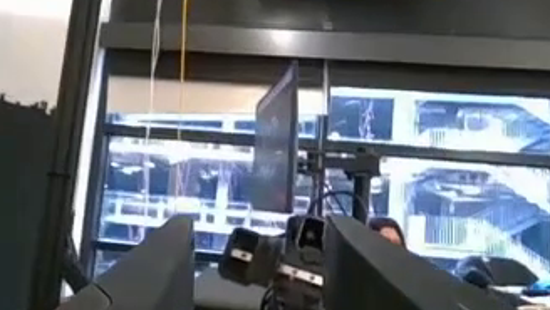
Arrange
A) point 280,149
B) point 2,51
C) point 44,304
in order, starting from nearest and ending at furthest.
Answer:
point 44,304
point 280,149
point 2,51

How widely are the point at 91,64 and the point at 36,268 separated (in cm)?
31.6

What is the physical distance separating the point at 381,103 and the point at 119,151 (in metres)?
1.904

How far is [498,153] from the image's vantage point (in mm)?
3808

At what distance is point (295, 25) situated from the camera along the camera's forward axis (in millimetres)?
3725

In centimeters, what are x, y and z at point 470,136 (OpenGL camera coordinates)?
(131.1, 12.8, -383.2)

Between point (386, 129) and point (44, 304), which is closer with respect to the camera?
point (44, 304)

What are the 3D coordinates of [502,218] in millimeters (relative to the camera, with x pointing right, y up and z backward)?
(1486, -418, -3763)

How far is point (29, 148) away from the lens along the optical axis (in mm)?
3537

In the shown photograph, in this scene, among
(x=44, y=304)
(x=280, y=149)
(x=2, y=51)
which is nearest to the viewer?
(x=44, y=304)

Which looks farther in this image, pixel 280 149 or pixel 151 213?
pixel 151 213

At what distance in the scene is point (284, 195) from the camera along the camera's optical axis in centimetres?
125.4

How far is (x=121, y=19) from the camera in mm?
3825

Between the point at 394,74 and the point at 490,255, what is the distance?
53.23 inches

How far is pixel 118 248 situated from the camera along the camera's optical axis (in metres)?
3.795

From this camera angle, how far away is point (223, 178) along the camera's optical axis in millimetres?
3830

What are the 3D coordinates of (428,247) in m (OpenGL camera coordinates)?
(1.011, -0.614, -3.761)

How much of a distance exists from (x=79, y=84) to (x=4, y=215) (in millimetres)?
2913

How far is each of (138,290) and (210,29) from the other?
12.518 feet

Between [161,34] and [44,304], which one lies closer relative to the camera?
[44,304]

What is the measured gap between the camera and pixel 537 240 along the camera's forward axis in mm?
3735

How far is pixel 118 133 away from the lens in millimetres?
3881

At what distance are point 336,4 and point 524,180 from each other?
1.712 m
